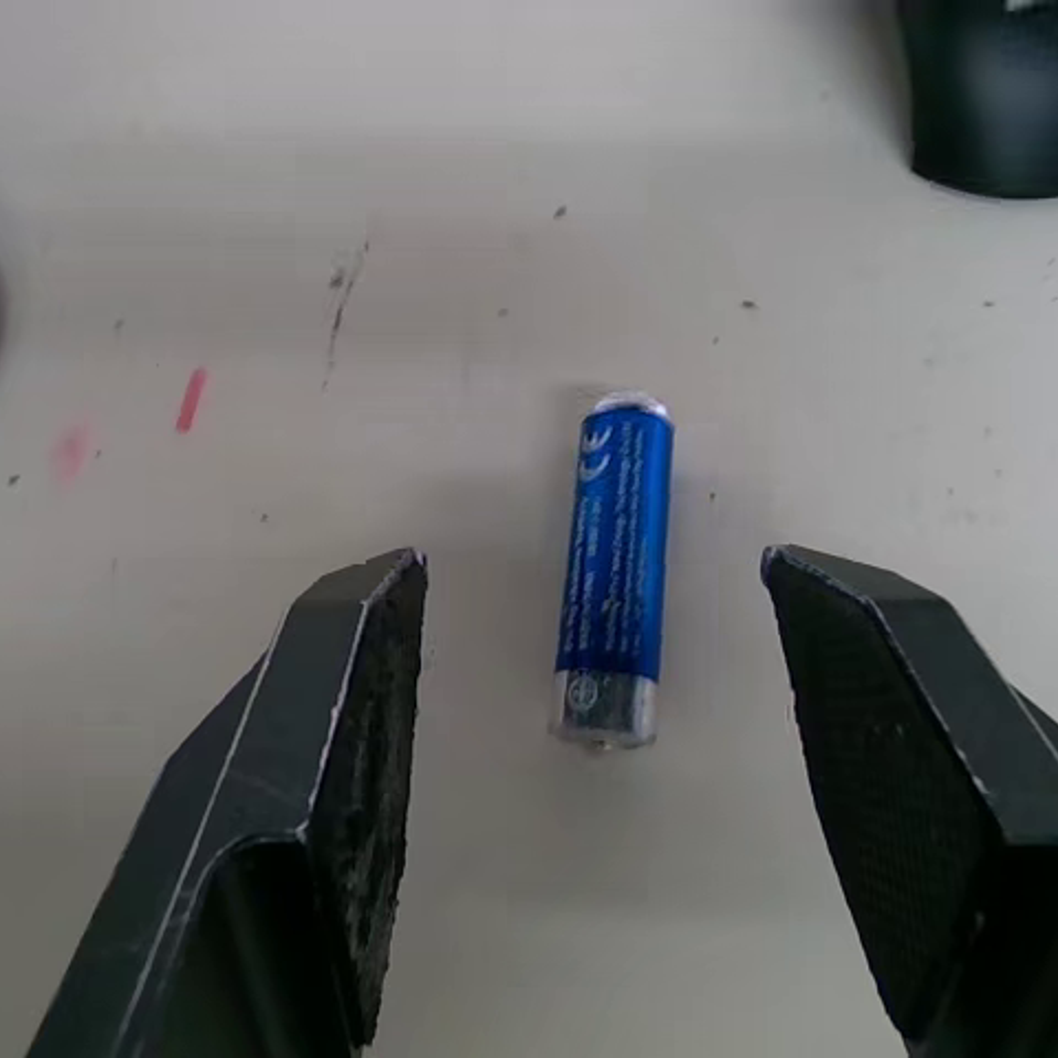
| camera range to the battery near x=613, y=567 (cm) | 11.7 |
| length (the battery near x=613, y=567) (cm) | 4.9 |
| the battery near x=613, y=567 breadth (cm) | 1.3 |
